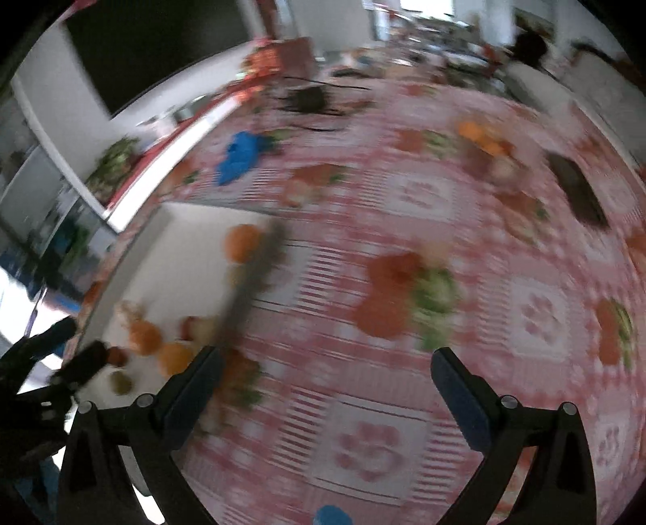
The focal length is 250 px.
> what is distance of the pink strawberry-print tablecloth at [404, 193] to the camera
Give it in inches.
9.7 in
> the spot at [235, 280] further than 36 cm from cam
no
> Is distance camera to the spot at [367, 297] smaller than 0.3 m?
yes
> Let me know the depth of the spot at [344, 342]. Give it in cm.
18.0 cm
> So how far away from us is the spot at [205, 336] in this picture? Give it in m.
0.176 m
